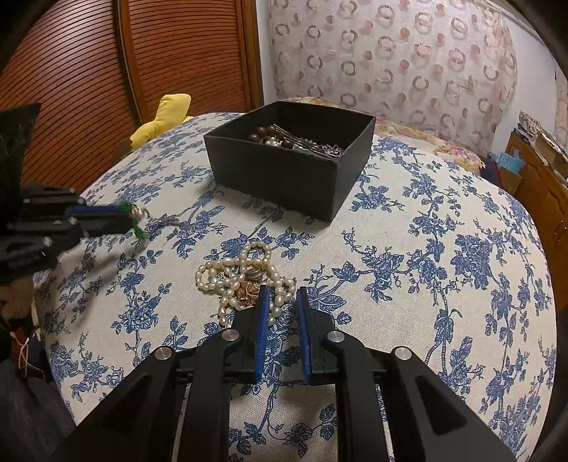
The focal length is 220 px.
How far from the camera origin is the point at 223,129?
191 millimetres

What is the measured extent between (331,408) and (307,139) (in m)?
0.273

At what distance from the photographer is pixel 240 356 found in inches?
2.76

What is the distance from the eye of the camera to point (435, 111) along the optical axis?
129.4 cm

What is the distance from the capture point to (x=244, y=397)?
0.094 metres

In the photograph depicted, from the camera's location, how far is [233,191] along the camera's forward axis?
0.209m

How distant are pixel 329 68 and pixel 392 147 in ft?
6.254

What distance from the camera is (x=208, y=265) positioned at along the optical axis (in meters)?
0.151

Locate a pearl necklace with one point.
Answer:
(244, 261)

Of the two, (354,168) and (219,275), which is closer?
(219,275)

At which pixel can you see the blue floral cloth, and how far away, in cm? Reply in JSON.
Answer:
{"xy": [426, 249], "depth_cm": 14.9}

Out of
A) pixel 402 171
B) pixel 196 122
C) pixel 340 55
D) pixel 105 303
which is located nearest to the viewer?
pixel 105 303

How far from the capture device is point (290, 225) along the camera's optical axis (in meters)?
0.173

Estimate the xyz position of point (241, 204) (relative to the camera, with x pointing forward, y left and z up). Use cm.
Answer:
(19.5, 3.8, 3.2)

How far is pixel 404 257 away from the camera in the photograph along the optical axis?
147 mm

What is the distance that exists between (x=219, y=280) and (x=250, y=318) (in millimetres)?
59

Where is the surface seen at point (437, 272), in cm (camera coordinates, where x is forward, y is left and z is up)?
(13.5, -11.8, -2.5)

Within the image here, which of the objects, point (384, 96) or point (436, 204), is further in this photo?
point (384, 96)

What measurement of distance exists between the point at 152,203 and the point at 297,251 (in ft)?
0.556
